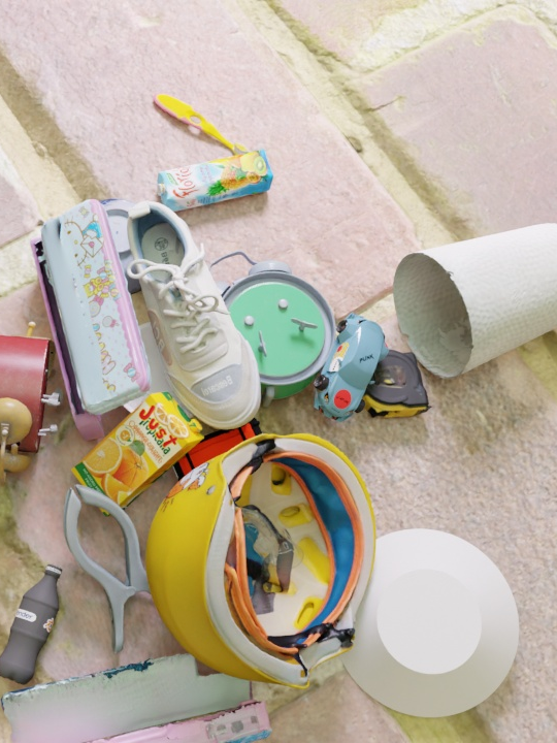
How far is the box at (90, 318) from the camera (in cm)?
92.9
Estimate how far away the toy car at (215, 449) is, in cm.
93.9
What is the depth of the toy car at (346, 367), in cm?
93.4
